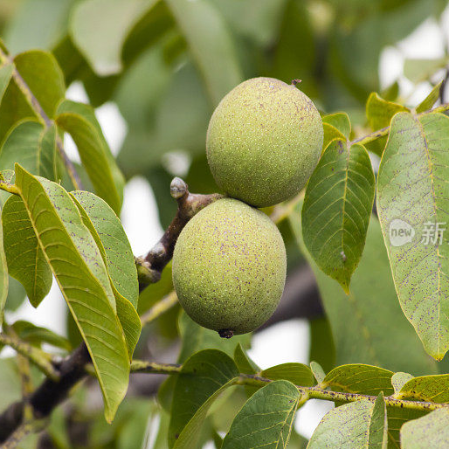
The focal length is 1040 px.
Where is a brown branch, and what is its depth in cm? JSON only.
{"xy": [172, 231], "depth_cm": 40.5}
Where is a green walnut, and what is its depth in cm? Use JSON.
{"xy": [230, 268], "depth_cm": 37.6}
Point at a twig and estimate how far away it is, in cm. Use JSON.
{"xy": [301, 389], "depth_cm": 39.0}
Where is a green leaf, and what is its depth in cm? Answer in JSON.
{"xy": [79, 280], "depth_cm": 33.7}
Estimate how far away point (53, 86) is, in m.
0.501
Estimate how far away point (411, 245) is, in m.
0.382
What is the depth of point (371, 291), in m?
0.507
